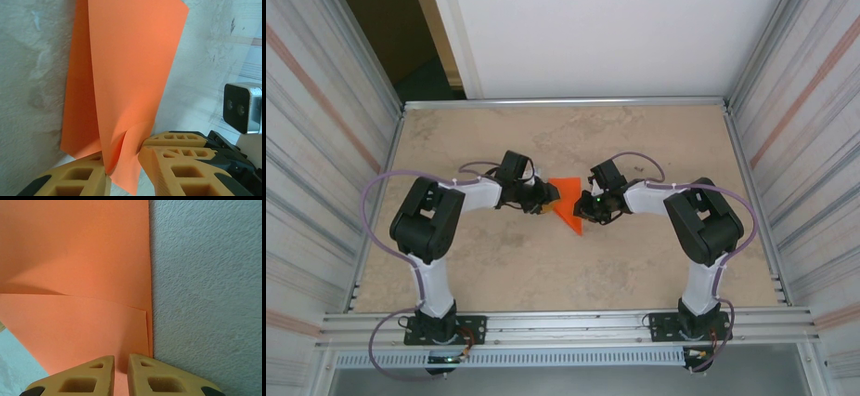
Of the spot at (89, 317) and the spot at (140, 236), the camera is farther from the spot at (89, 317).
The z-distance from the camera to the flat paper at pixel (66, 244) is 9.2cm.
The estimated depth of the spot at (118, 285) from the camera is 8.3cm.
The scene depth at the spot at (153, 308) is 7.9cm.
From the lens, the spot at (185, 250) is about 6.6cm away.
The picture puts the spot at (183, 352) at a depth of 7.7cm.
The estimated depth of the spot at (107, 214) from the camera is 7.6cm.
